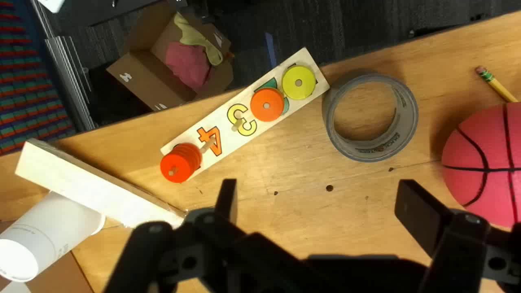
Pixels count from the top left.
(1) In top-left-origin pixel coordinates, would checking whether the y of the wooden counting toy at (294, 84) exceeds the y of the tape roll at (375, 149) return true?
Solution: no
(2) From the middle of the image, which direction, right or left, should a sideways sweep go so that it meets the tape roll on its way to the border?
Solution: right
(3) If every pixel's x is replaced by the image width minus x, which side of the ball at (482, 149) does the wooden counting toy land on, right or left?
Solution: right
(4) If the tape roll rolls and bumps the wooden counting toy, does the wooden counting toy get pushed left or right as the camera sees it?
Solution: left
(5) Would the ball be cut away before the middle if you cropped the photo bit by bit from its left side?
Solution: no
